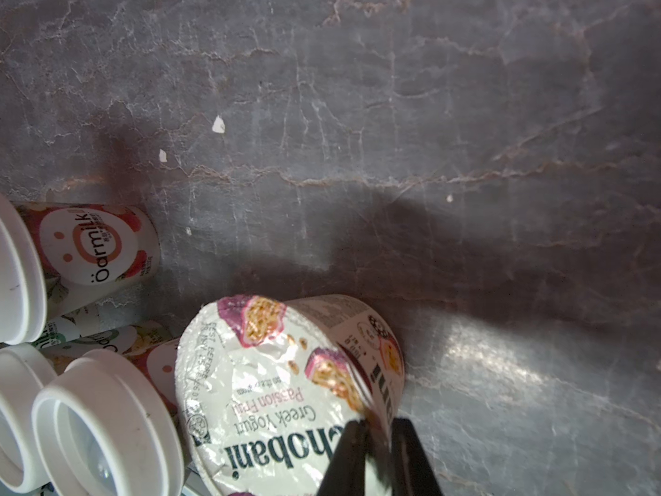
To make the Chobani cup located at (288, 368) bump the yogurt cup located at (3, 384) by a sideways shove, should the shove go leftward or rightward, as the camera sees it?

leftward

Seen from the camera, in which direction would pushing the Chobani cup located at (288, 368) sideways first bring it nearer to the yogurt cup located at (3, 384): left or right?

left

